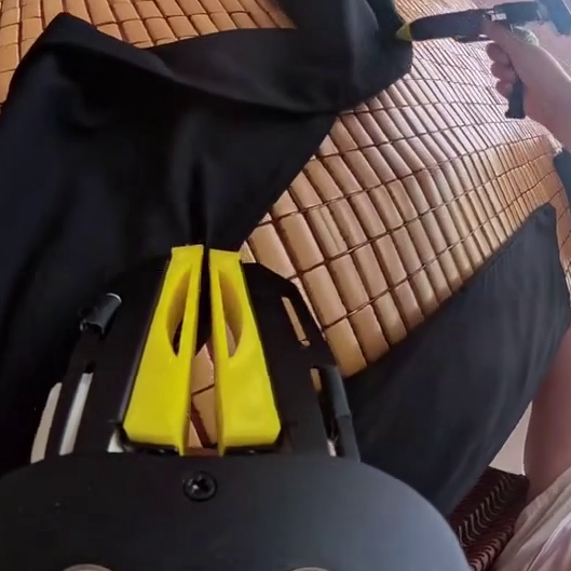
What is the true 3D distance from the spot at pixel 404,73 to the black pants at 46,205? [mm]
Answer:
381mm
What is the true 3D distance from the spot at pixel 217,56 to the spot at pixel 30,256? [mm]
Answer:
208mm
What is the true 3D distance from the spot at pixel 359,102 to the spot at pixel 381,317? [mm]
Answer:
198mm
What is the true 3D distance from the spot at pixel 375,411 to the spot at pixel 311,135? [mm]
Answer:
206mm
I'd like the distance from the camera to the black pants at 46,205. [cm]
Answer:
13.0cm
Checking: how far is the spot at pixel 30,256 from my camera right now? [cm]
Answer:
12.6cm
